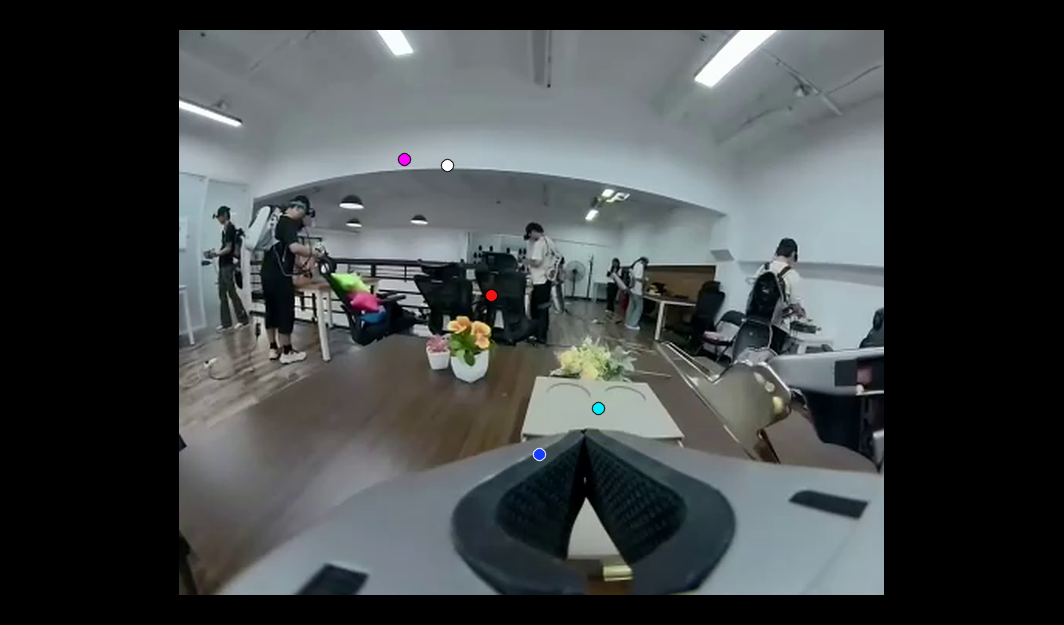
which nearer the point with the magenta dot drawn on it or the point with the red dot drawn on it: The point with the red dot drawn on it.
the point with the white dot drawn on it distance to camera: 8 feet.
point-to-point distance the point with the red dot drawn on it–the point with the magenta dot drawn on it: 8 feet.
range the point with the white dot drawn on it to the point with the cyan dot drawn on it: 10 feet.
